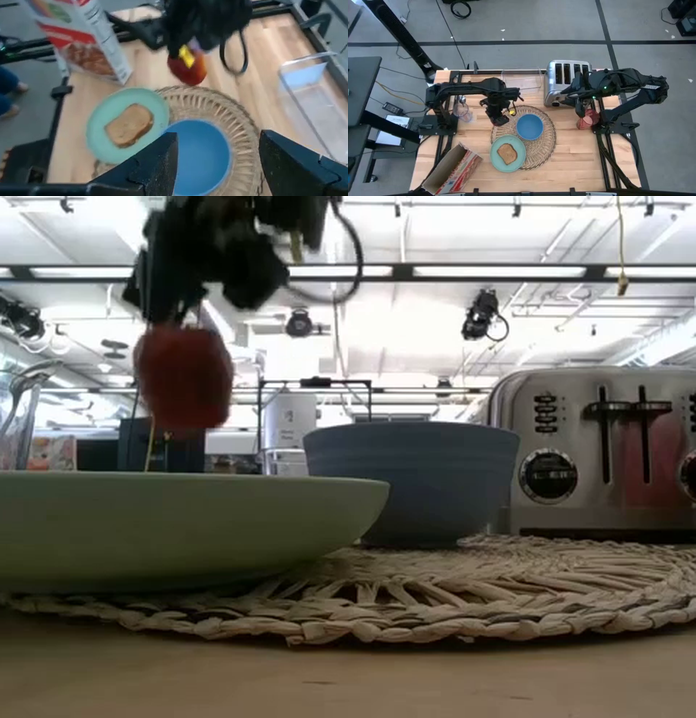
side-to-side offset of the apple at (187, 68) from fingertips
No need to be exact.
Left: 4 centimeters.
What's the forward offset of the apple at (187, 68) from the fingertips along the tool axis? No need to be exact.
33 centimeters.
